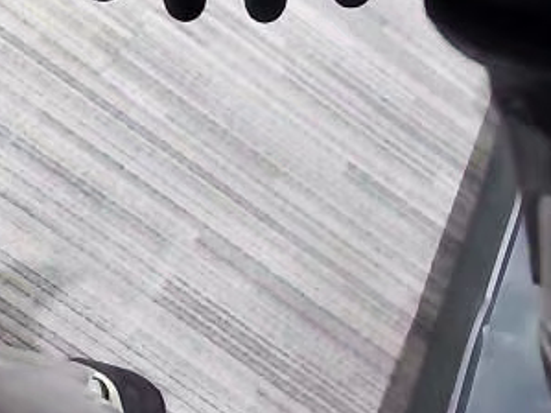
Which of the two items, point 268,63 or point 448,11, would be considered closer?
point 448,11

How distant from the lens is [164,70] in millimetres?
650

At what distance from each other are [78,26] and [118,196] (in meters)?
0.21

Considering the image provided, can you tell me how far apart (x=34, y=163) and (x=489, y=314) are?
0.47 metres

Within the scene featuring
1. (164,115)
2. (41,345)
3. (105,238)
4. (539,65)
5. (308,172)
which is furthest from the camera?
(308,172)

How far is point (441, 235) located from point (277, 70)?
29.6 cm

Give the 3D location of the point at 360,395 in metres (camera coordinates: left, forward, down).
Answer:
(-0.089, 0.631, 0.198)

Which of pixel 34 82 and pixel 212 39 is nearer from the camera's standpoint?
pixel 34 82

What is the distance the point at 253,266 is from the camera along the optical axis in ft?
2.05

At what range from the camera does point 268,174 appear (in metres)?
0.67

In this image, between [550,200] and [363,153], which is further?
[363,153]

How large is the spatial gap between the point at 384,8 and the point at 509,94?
81.3cm

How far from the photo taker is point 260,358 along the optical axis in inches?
23.67

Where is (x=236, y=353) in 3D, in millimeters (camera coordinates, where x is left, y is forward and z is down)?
(40, 593, 147)

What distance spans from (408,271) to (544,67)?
65.7 cm

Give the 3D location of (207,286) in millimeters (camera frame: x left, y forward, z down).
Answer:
(72, 600, 83)

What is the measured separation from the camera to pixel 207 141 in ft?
2.12

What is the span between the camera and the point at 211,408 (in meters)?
0.57

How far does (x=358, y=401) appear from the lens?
0.63 metres

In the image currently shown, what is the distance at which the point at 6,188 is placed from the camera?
548mm

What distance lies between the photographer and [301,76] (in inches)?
28.57

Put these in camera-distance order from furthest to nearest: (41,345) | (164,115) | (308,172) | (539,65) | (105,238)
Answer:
1. (308,172)
2. (164,115)
3. (105,238)
4. (41,345)
5. (539,65)

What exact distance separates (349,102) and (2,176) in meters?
0.43
